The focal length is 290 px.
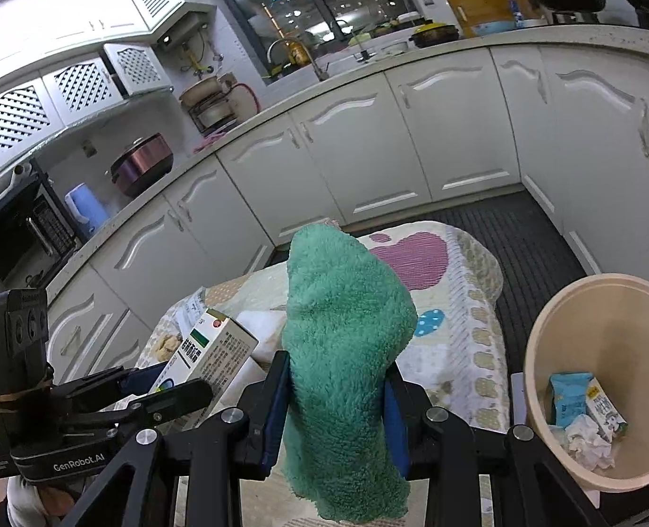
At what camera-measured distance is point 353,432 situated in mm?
89

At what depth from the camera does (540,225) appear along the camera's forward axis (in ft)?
3.050

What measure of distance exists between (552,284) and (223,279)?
4.272 feet

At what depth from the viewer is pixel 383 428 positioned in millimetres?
96

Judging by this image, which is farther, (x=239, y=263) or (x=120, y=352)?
(x=239, y=263)

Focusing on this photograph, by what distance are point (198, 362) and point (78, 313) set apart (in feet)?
2.670

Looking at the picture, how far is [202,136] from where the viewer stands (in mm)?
1691

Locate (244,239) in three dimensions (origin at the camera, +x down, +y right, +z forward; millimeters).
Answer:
(-126, -413, 1475)

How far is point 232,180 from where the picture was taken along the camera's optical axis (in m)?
1.465

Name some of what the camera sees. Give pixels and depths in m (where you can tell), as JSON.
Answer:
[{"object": "beige trash bin", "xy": [609, 328]}, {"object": "fluffy green cloth", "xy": [343, 376], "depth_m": 0.095}]

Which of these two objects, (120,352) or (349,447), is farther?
(120,352)

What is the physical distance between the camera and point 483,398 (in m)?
0.180

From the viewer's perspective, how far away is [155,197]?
3.275 ft

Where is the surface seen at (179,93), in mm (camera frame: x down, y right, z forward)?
(-1153, -956, 1531)

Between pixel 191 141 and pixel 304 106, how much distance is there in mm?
974

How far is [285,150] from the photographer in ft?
4.289

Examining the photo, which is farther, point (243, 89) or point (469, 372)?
point (243, 89)

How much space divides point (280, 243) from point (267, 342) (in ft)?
4.627
